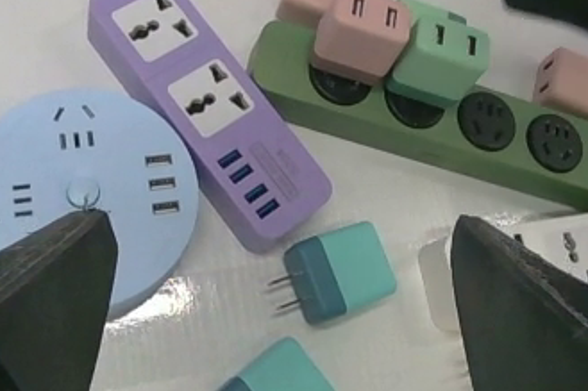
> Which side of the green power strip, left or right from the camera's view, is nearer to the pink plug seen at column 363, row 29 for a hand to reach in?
Left.
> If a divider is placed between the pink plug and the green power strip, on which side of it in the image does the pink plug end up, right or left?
Left.
